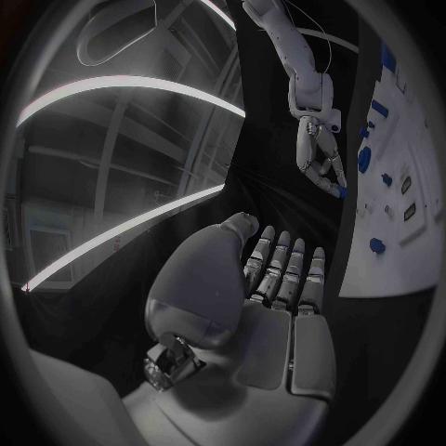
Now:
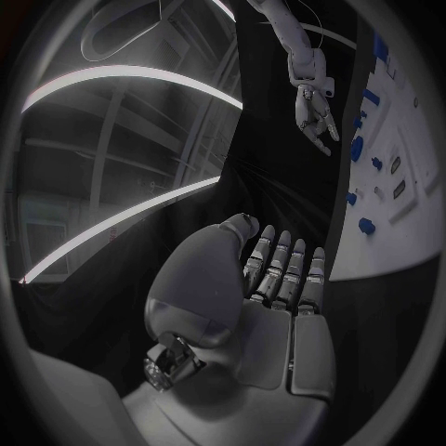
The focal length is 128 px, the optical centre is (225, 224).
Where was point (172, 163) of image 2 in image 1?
[176, 173]
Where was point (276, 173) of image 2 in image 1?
[280, 180]
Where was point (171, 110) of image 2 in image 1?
[174, 119]
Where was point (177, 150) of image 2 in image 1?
[181, 159]
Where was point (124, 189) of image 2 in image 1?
[128, 198]
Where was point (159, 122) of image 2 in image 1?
[162, 131]
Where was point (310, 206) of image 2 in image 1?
[315, 213]
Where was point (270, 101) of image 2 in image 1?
[273, 109]
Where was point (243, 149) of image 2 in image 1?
[247, 157]
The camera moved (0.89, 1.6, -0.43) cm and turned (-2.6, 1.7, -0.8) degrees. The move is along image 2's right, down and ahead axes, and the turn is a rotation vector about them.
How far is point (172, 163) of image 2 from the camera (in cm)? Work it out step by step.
In image 1: (176, 173)
Lens distortion: too large to triangulate
Depth by eye ≈ 232.6 cm
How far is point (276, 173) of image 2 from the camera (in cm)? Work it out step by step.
In image 1: (280, 180)
Lens distortion: too large to triangulate
Depth by eye ≈ 116.7 cm
